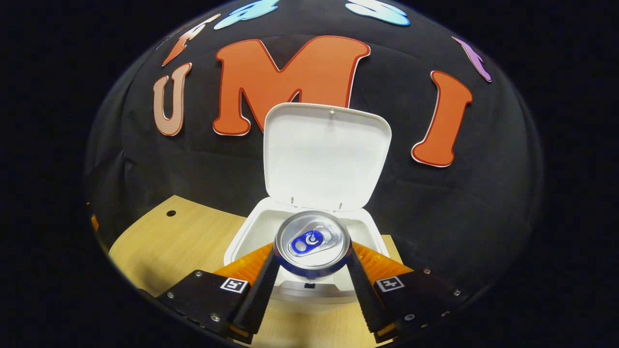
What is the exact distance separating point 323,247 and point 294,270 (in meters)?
0.027

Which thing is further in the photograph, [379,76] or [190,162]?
[190,162]

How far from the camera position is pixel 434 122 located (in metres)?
0.252

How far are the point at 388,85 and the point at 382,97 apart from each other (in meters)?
0.036

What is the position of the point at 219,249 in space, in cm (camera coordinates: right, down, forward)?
(-29.1, 25.9, 38.2)

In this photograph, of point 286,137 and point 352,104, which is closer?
point 286,137

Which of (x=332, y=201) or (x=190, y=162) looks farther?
(x=190, y=162)

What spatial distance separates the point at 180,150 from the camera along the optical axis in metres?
0.383

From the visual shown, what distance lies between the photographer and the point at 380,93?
9.74 inches

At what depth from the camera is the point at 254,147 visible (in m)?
0.352

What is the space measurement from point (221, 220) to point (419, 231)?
30.11 inches

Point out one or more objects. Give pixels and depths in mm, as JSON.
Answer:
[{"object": "can", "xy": [312, 241], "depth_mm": 92}, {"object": "bin", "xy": [251, 227], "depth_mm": 215}, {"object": "lid", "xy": [326, 154], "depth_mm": 224}]

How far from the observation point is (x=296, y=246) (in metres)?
0.090

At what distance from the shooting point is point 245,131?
12.80 inches

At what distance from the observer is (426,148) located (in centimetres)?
29.3

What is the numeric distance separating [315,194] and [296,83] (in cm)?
24.7

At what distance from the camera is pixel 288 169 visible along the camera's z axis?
24.4 centimetres

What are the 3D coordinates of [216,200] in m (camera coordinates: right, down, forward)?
(-0.361, 0.097, 0.507)
